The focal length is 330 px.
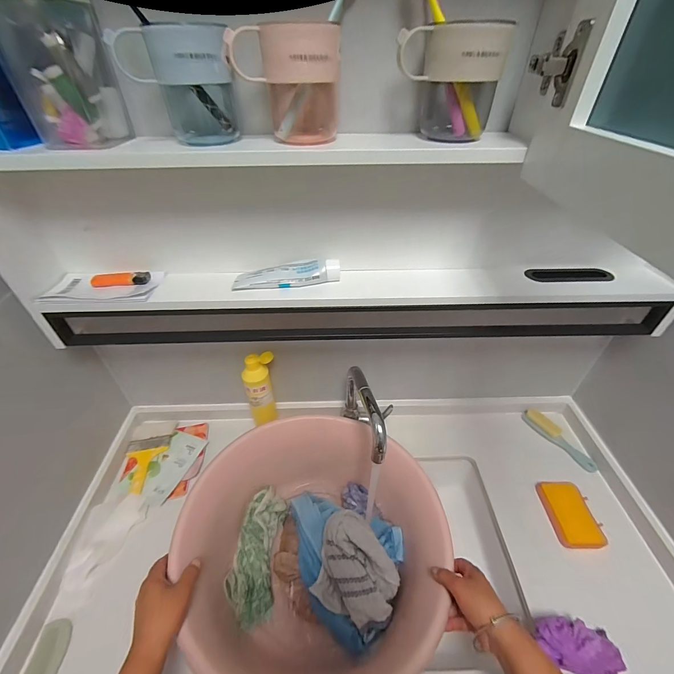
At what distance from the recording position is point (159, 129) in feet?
1.441

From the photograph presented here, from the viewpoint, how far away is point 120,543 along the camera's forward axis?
598 mm

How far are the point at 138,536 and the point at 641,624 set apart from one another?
902 millimetres

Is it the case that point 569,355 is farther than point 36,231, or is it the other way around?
point 569,355

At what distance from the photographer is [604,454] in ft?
2.240

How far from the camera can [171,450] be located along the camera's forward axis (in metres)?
0.732

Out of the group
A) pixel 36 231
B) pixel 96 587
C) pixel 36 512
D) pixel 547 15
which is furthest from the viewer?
pixel 36 512

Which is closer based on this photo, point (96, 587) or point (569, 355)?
point (96, 587)

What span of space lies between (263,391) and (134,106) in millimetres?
485

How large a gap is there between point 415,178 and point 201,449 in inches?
27.89

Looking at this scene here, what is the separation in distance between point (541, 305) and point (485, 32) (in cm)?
32.5

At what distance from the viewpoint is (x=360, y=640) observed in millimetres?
527

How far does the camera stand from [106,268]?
56.2 centimetres

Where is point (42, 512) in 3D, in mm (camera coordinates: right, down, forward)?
(-639, 381, 715)

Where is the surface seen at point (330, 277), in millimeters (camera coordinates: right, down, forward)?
(-10, -93, 515)

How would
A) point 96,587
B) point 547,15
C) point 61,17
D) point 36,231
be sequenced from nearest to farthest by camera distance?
1. point 61,17
2. point 547,15
3. point 36,231
4. point 96,587

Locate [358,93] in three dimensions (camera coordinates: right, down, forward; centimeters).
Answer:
(2.8, -31.1, 42.1)

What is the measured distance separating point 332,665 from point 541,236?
0.759 metres

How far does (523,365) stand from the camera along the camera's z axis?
0.843 m

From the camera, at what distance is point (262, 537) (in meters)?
0.641

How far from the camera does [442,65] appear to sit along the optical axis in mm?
350

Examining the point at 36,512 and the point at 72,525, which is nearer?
the point at 72,525

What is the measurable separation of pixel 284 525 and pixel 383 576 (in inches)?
9.40
